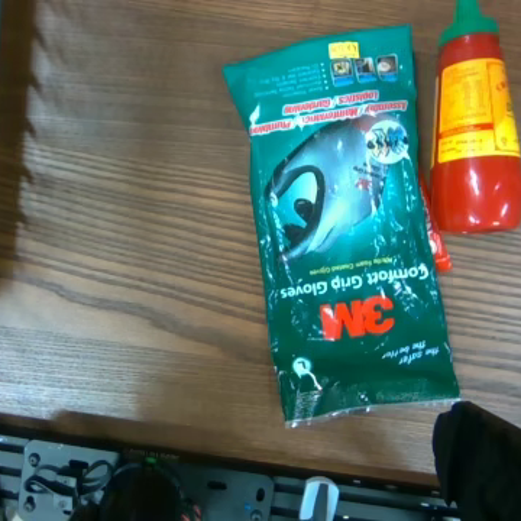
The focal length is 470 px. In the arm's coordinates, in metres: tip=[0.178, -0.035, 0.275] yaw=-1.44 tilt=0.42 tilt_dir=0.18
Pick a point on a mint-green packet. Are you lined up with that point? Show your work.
Mint-green packet: pixel (326, 94)
Where the gripper would land: (228, 288)
Error right in the image ≈ 0.069 m
Error up in the image ≈ 0.146 m
Image right, in the arm's axes = (cos(yaw), sin(yaw)) = (cos(-1.44), sin(-1.44)) = (0.130, -0.991)
Image up, in the arm's axes = (-sin(yaw), cos(yaw)) = (0.991, 0.130)
Move = error right · image right + error up · image up = 0.069 · (0.130, -0.991) + 0.146 · (0.991, 0.130) = (0.154, -0.049) m
Target = tip + move = (0.178, -0.035) + (0.154, -0.049) = (0.332, -0.084) m
Length of the move = √(0.154² + (-0.049)²) = 0.162 m
Lined up (within 0.02 m)? 0.162 ≥ 0.02, so no
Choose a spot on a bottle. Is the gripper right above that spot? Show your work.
Bottle: pixel (476, 171)
Where the gripper would land: (228, 288)
Error right in the image ≈ 0.171 m
Error up in the image ≈ 0.089 m
Image right, in the arm's axes = (cos(yaw), sin(yaw)) = (cos(-1.44), sin(-1.44)) = (0.130, -0.991)
Image up, in the arm's axes = (-sin(yaw), cos(yaw)) = (0.991, 0.130)
Move = error right · image right + error up · image up = 0.171 · (0.130, -0.991) + 0.089 · (0.991, 0.130) = (0.110, -0.158) m
Target = tip + move = (0.178, -0.035) + (0.110, -0.158) = (0.288, -0.193) m
Length of the move = √(0.110² + (-0.158)²) = 0.193 m
Lined up (within 0.02 m)? 0.193 ≥ 0.02, so no
